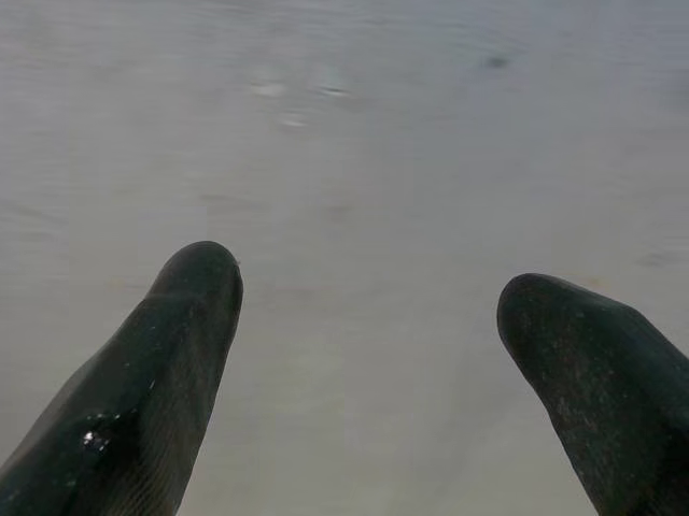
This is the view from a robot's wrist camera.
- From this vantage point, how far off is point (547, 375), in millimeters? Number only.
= 84
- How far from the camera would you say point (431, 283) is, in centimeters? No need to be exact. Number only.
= 36
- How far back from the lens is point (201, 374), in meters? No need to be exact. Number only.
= 0.08
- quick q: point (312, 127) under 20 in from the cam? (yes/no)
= yes
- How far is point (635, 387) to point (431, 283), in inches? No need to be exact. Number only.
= 12
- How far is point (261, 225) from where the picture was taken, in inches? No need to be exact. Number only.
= 13
